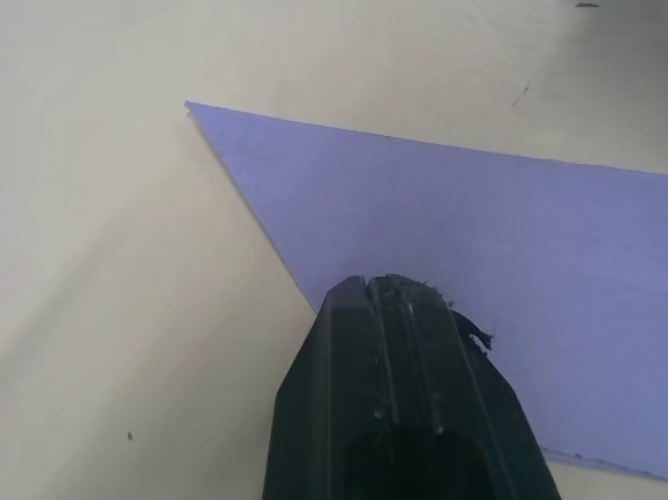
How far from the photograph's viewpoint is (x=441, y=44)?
0.478 ft

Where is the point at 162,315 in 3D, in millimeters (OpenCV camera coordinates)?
(-38, 14, 101)

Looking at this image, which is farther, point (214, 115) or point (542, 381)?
point (214, 115)

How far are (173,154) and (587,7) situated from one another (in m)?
0.144

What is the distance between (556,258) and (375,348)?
0.178ft

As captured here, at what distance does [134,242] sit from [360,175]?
0.058 m

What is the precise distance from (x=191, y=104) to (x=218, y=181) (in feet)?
0.093

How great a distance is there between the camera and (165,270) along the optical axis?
10.7 cm

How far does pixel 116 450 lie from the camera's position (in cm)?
8.7

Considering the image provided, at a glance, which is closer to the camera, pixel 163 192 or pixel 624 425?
pixel 624 425

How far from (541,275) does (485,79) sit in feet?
0.234

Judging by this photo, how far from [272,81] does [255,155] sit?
0.028 metres

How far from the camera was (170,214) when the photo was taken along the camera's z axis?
4.48 inches

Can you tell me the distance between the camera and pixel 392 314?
0.232 ft

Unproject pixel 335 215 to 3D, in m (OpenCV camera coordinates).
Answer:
(0.000, -0.008, 0.112)

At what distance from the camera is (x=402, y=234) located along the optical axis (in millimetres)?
106

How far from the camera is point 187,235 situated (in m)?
0.111

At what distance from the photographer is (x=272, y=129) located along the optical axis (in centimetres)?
12.4

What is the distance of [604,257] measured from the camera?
0.330 ft

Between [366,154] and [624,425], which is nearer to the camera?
[624,425]

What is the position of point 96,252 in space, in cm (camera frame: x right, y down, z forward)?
(-5.7, 0.1, 10.9)
